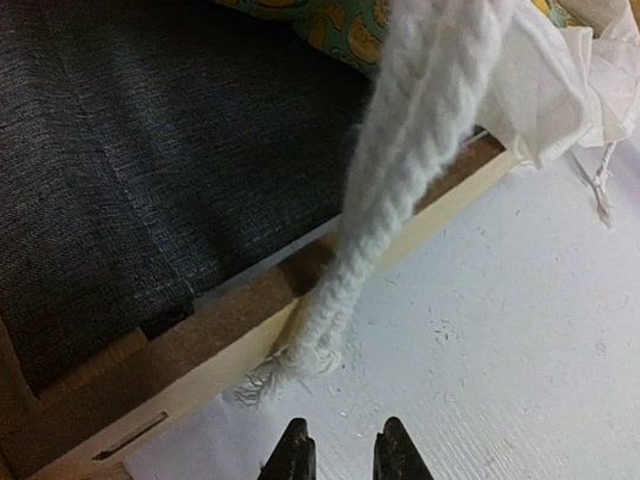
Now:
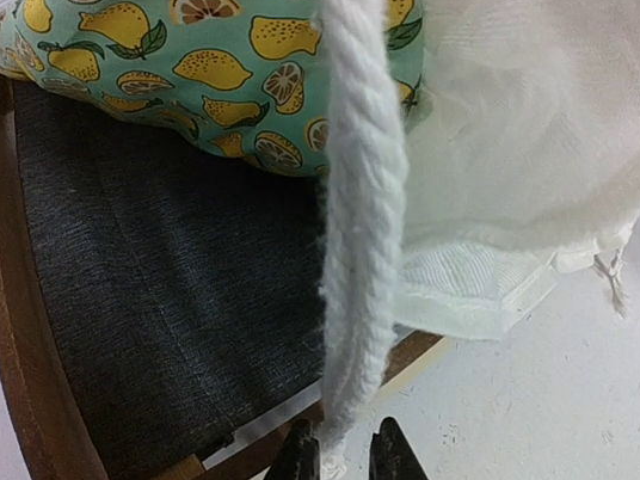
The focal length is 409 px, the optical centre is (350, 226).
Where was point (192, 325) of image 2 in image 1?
[144, 168]
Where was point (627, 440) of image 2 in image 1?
[619, 353]
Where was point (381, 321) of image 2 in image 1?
moved
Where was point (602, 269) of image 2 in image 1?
[586, 178]
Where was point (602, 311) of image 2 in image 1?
[588, 218]
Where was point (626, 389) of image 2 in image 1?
[615, 301]
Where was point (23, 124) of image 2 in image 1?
out of view
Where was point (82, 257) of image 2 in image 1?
[15, 94]
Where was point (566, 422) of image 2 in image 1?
[561, 326]
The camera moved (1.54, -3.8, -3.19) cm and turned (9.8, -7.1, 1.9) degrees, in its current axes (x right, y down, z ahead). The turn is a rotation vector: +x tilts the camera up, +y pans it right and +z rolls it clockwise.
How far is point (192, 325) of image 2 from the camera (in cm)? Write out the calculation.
Same point in image 1: (144, 168)
Lens distortion: too large to triangulate
Estimated depth ≈ 16.4 cm
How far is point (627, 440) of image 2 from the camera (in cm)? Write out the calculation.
Same point in image 1: (619, 353)
Lens distortion: too large to triangulate
Estimated depth ≈ 22.2 cm
